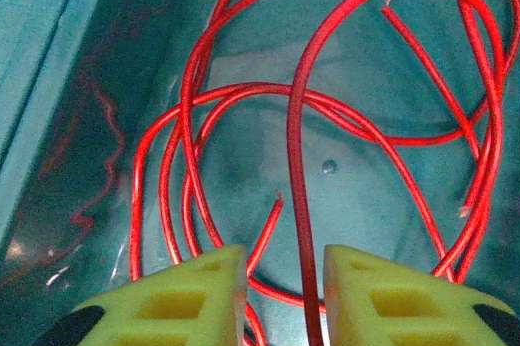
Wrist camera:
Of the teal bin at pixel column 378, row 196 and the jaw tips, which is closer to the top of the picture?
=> the teal bin at pixel column 378, row 196
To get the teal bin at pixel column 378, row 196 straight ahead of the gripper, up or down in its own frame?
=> down
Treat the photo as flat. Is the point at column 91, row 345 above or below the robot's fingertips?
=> below
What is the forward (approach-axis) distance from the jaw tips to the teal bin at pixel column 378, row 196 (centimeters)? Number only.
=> 5.7
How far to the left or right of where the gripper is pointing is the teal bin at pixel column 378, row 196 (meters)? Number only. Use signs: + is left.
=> -0.037
